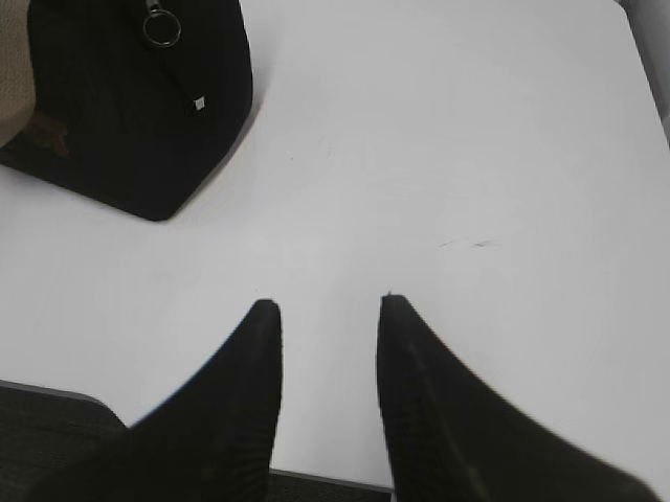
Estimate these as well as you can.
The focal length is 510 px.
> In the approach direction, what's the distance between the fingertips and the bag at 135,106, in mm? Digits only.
245
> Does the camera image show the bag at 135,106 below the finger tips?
no
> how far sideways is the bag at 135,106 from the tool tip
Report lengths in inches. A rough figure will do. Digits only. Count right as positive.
-5
